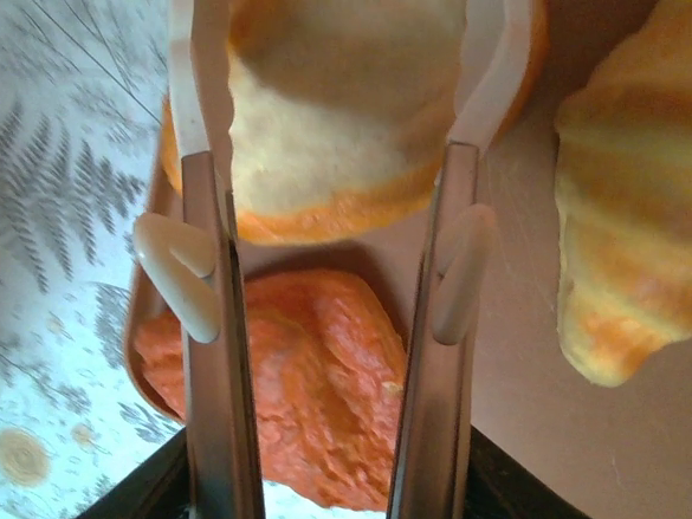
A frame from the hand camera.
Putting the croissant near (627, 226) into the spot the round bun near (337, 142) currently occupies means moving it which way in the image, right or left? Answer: left
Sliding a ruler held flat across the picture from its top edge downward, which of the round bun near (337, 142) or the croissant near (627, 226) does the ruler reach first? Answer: the round bun
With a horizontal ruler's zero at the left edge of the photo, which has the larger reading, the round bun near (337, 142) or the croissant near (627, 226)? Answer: the croissant
